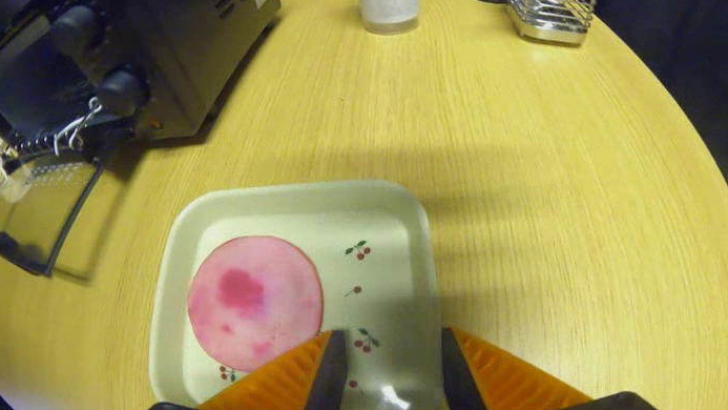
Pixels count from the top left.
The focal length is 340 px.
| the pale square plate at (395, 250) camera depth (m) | 0.177 |
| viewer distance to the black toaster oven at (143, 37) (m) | 0.156 |
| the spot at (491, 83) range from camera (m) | 0.234 |
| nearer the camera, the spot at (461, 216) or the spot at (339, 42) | spot at (461, 216) |
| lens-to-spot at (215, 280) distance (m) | 0.179 |
